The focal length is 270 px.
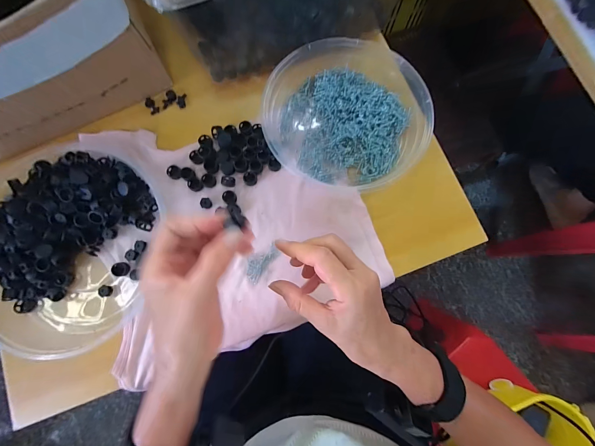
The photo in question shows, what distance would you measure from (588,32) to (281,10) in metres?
0.49

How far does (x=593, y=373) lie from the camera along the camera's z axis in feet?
2.52

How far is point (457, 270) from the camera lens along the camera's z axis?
0.86 metres

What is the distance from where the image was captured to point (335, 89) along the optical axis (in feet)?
1.15

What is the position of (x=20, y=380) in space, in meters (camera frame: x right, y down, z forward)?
(-0.321, 0.183, 0.309)

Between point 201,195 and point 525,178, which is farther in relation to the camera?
point 525,178

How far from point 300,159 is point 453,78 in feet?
2.51

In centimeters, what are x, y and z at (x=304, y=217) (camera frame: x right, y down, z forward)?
(0.9, -0.7, 33.8)

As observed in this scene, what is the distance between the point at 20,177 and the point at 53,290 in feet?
0.47

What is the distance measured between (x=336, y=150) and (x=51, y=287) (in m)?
0.38

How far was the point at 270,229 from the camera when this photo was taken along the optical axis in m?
0.33

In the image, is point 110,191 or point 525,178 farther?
point 525,178

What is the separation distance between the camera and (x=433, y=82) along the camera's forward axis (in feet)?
2.81

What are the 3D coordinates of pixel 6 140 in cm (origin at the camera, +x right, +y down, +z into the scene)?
(-35.6, -10.1, 32.6)

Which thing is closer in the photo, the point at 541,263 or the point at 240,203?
the point at 240,203

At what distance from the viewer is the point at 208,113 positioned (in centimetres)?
37.7

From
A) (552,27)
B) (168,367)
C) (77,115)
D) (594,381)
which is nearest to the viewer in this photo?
(168,367)

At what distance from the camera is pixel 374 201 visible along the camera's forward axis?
34.0 cm

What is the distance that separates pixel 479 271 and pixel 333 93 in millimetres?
812

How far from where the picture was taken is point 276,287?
24.6 cm

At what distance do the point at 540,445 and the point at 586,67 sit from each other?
548mm

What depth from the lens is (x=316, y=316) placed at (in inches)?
9.28

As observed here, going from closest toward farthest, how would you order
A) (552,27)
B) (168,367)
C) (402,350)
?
(168,367), (402,350), (552,27)
